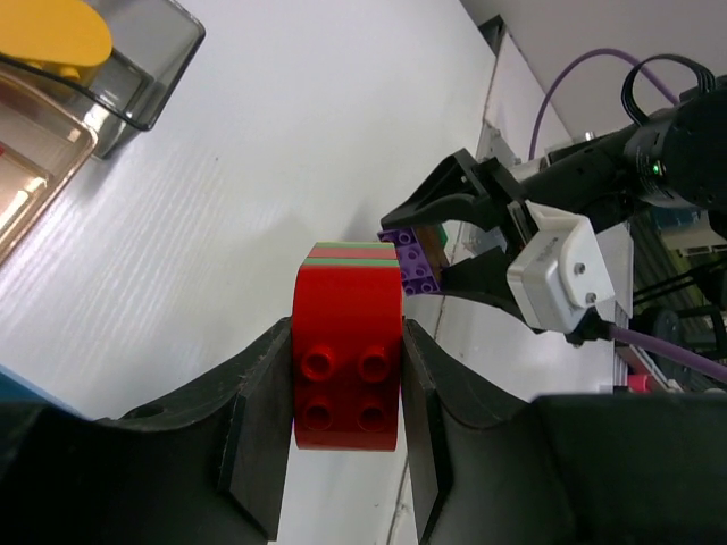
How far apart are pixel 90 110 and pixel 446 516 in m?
0.283

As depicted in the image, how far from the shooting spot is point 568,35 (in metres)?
0.668

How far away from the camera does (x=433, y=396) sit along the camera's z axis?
8.2 cm

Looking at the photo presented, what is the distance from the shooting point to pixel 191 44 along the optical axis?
0.806 ft

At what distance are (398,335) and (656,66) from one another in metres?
0.742

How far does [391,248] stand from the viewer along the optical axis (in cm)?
16.6

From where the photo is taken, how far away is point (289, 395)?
5.15 inches

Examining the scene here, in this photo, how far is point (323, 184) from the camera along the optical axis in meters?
0.384

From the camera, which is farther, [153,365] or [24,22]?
[153,365]

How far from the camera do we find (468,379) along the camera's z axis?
0.299 feet

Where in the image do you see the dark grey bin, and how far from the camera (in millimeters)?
[153,63], 292 millimeters

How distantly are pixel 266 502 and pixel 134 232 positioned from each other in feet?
0.722

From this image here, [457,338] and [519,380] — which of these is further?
[519,380]

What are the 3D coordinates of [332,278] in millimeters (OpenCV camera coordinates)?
(-11, 2, 137)

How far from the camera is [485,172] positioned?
0.308 m

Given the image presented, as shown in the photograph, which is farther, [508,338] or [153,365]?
[508,338]

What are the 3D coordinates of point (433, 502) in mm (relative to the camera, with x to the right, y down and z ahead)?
(11, 40, 77)

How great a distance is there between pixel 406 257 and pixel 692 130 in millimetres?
202

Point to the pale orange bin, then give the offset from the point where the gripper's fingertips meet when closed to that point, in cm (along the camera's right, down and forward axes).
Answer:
[34,159], offset (-17.4, -8.0, 9.0)
